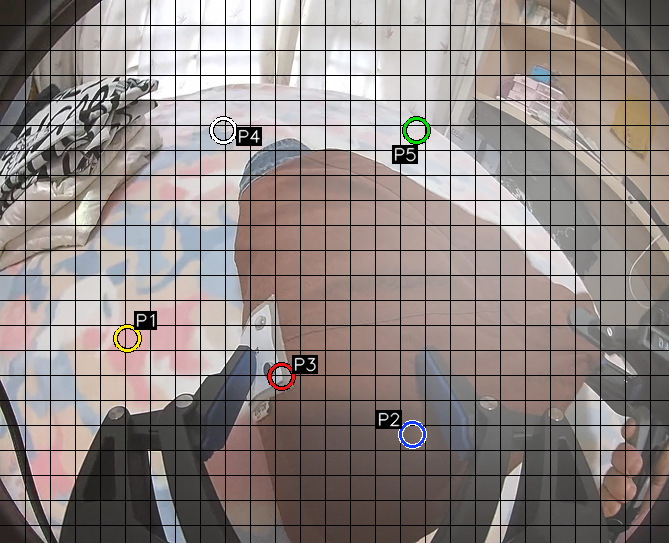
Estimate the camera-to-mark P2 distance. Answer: 8.9 cm.
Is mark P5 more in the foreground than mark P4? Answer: No.
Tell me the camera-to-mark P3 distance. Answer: 10.1 cm.
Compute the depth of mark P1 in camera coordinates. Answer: 16.0 cm.
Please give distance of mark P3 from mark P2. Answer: 6.0 cm.
